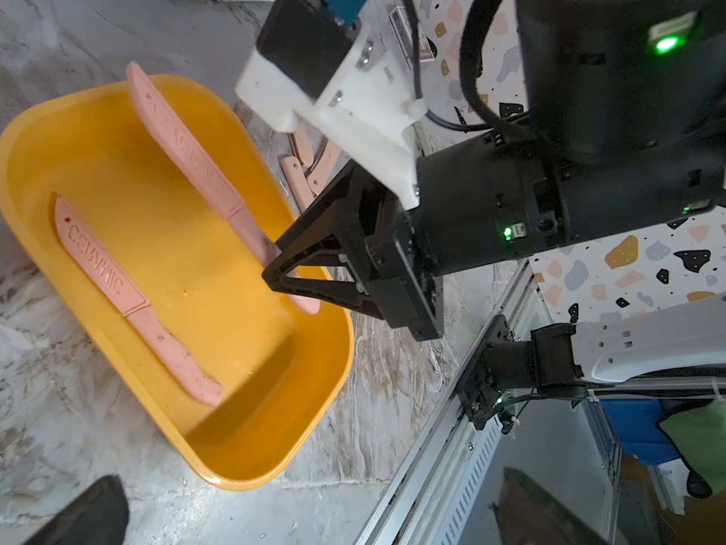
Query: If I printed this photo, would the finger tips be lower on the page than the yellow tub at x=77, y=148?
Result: yes
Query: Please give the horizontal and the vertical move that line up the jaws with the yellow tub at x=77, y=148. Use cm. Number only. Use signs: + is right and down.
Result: -15.3, -4.7
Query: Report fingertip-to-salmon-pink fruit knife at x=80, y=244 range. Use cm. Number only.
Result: 22.5
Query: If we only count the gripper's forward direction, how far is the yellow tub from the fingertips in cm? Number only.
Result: 19.3
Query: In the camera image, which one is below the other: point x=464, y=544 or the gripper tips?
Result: point x=464, y=544
